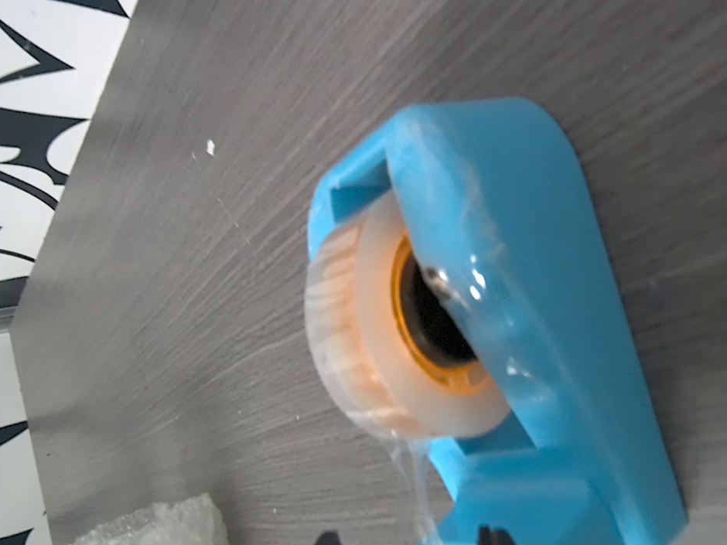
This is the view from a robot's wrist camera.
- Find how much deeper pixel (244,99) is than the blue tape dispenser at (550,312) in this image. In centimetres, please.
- by 14.3 centimeters
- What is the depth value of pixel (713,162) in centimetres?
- Around 9.5 centimeters.
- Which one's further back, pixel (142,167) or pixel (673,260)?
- Pixel (142,167).
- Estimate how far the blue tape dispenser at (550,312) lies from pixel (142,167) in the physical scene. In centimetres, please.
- 32.0 centimeters
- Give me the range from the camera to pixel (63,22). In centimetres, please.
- Somewhere near 36.6 centimeters.
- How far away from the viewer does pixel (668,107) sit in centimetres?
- It's roughly 10.0 centimeters from the lens.
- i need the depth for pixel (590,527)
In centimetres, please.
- That's 9.7 centimeters.
